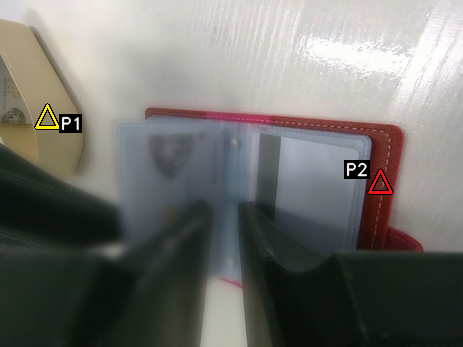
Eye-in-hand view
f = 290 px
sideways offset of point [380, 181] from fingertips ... Right by 62 mm.
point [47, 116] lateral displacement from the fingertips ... Left by 158 mm.
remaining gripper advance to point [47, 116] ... 114 mm.
